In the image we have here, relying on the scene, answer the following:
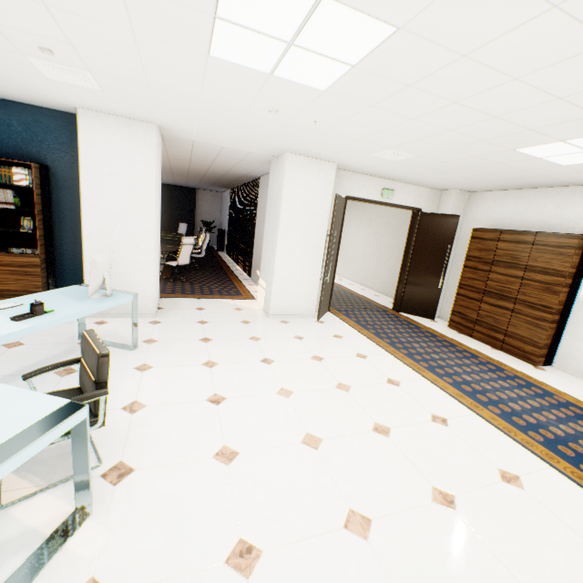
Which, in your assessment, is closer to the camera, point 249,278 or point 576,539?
point 576,539

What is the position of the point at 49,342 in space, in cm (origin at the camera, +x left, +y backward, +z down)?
(309, -373, 65)

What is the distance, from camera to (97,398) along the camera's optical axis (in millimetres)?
1895

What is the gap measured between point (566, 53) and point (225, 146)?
14.9 feet

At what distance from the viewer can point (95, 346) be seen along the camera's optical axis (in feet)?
6.50

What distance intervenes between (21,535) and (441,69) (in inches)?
152

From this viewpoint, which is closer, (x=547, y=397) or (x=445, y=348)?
(x=547, y=397)

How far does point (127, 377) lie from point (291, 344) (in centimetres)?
226

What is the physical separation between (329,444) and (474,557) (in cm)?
115

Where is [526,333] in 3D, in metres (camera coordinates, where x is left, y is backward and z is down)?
(-4.06, -5.03, 0.73)

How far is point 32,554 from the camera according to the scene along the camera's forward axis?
1521 mm

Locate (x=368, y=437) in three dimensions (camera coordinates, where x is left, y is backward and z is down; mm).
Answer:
(-717, -2715, 1362)

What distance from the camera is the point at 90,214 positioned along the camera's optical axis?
170 inches

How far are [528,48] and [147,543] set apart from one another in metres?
3.60

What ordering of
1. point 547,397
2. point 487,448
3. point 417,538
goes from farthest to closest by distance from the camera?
point 547,397, point 487,448, point 417,538

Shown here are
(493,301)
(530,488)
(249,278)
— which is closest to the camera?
(530,488)

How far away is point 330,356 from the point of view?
4.32 metres

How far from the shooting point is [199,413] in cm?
276

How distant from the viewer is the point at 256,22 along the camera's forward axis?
5.83ft

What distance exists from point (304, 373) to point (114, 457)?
7.10 feet

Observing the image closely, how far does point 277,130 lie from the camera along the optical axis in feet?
12.7

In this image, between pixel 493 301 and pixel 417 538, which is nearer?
pixel 417 538

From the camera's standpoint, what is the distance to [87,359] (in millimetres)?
2074
